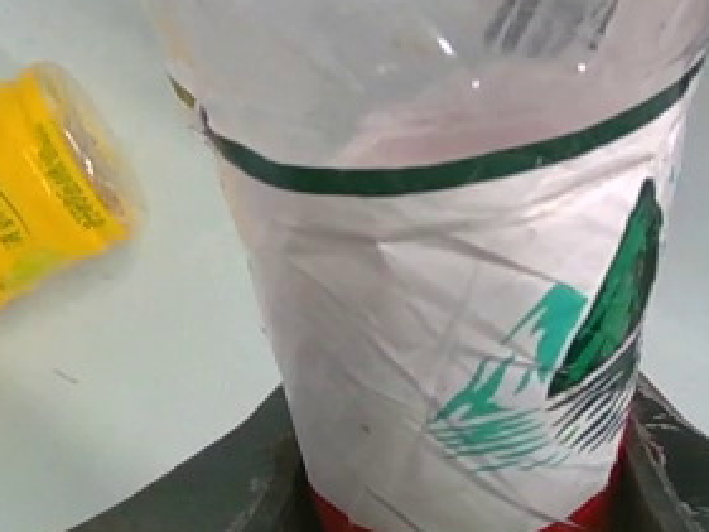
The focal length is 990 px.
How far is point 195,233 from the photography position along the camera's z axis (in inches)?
15.48

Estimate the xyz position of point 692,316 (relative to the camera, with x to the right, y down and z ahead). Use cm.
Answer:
(13.5, 2.0, 38.0)

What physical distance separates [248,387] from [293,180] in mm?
310

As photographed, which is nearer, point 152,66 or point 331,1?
point 331,1

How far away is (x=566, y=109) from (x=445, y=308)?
0.019 metres

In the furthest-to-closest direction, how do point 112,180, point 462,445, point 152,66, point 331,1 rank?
point 152,66
point 112,180
point 462,445
point 331,1

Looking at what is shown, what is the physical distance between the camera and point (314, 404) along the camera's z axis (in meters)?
0.091

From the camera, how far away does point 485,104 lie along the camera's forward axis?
6.8 centimetres

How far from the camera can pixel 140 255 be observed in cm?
39.2

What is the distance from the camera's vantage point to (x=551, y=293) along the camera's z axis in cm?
7.8

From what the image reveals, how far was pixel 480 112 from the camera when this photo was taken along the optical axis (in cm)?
6.9

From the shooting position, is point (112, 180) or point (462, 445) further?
point (112, 180)

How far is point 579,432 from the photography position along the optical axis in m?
0.090

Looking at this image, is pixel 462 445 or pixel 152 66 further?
pixel 152 66

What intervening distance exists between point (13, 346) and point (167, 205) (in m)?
0.076

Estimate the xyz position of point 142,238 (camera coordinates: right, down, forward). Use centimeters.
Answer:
(-8.0, -1.1, 39.4)

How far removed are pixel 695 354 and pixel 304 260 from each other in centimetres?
32.9

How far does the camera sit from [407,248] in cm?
7.5

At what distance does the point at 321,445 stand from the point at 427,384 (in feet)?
0.052

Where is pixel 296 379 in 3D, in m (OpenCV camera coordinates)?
(-0.005, 0.010, 0.091)

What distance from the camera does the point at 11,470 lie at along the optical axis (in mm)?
373

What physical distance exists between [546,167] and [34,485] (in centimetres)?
33.7

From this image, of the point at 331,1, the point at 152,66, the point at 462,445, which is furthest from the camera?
the point at 152,66
